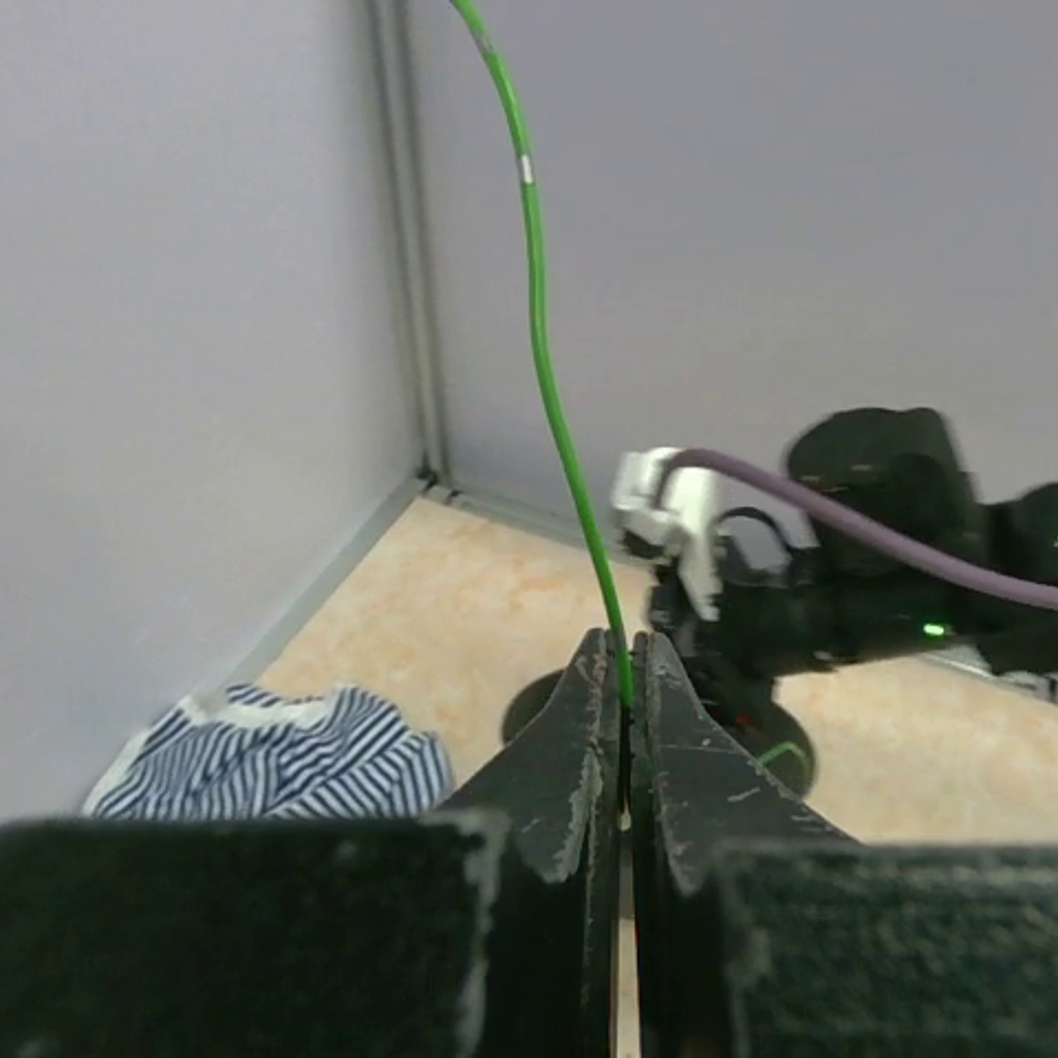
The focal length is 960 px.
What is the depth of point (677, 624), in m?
0.459
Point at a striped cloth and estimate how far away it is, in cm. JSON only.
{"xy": [258, 754], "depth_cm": 68.9}
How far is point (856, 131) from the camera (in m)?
0.667
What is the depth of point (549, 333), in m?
0.879
